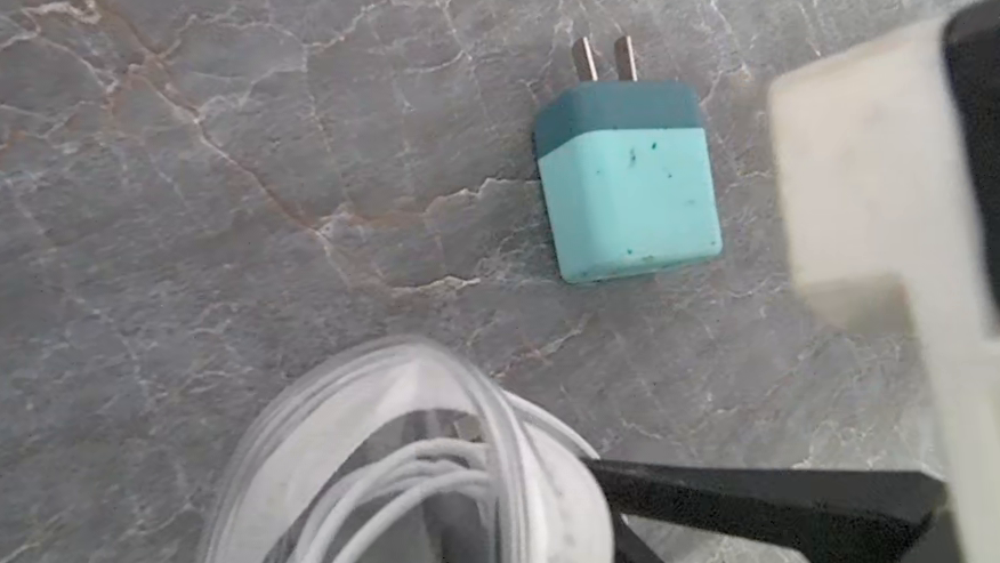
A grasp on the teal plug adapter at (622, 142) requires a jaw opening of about 44 millimeters.
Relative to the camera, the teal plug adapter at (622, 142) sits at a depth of 192 millimeters.
